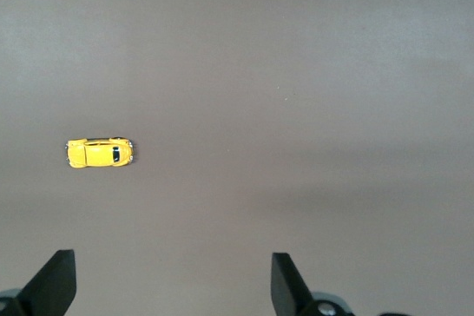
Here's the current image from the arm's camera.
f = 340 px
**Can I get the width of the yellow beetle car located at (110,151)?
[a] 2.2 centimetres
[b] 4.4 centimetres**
b

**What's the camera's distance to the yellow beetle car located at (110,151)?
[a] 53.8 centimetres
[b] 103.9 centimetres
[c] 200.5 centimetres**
a

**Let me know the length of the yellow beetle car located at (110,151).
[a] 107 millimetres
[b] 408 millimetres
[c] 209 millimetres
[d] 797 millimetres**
a

